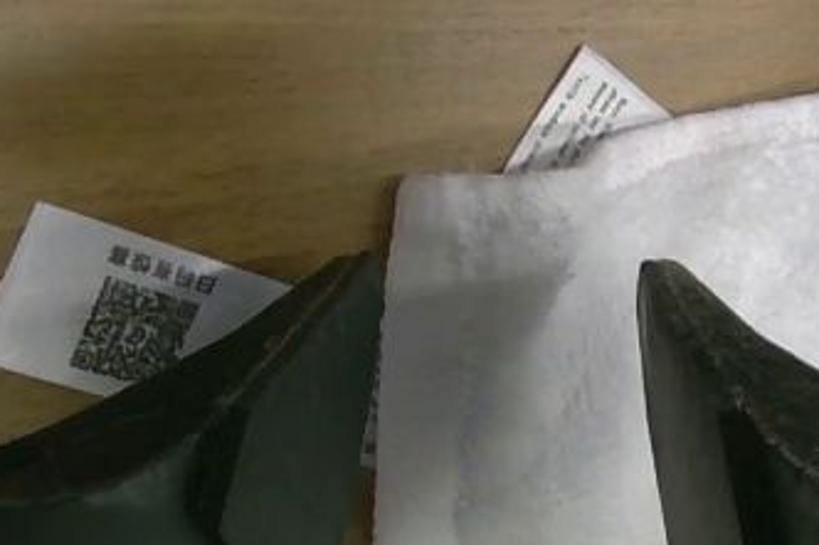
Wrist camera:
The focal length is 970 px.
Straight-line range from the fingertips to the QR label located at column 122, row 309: 0.060m.
